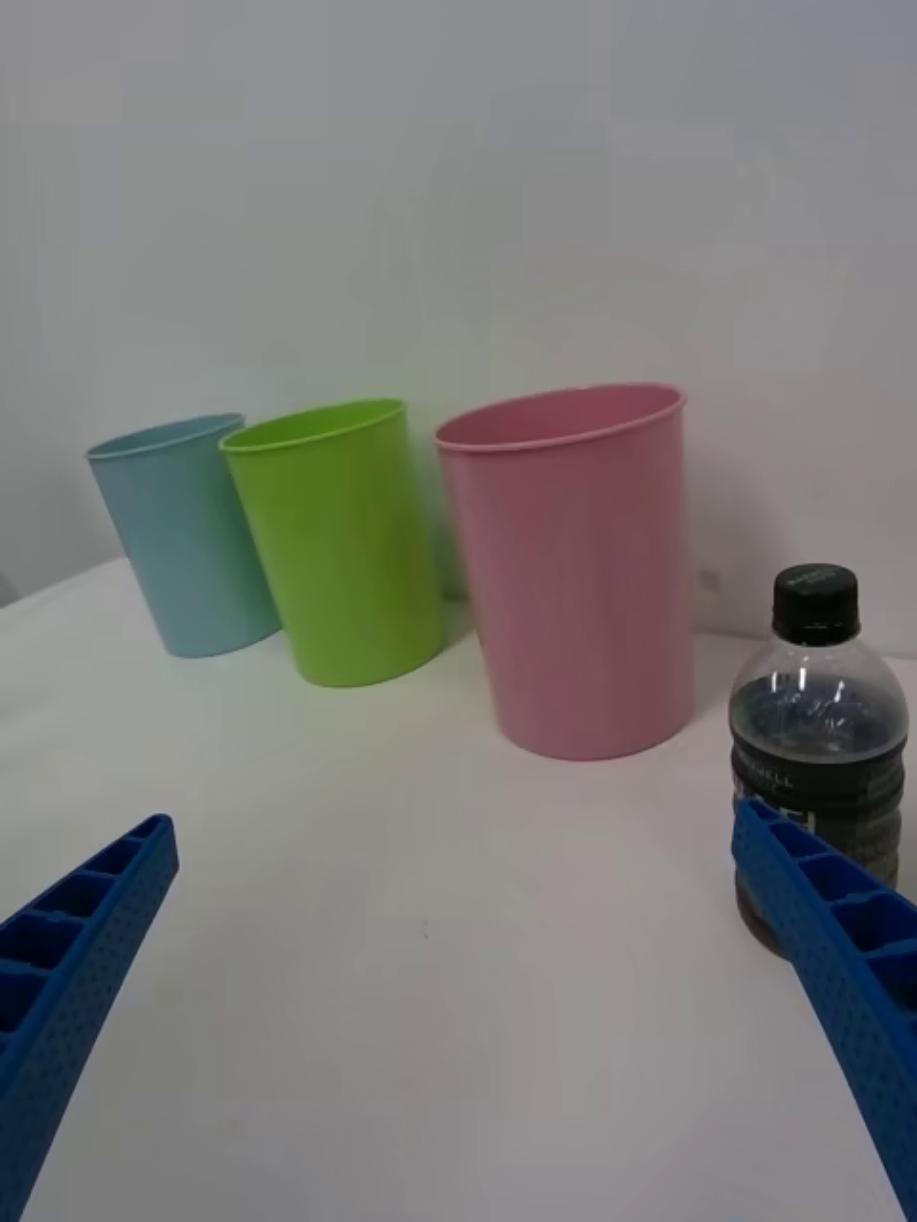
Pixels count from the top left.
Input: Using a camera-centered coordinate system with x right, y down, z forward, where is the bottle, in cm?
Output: (14.3, 4.6, 29.0)
